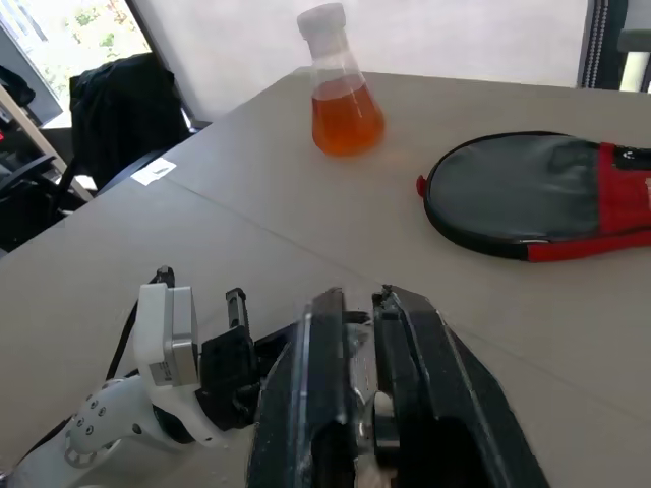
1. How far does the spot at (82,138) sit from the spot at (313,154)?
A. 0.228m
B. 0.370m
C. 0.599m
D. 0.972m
D
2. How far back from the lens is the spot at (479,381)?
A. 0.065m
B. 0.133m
A
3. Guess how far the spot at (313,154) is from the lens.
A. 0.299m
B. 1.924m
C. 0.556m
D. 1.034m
C
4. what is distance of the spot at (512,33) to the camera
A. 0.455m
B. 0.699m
B
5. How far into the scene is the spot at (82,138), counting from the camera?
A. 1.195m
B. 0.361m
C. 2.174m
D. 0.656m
A
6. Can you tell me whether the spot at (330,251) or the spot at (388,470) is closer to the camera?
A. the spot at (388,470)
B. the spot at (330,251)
A
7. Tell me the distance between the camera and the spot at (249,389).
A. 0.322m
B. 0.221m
B
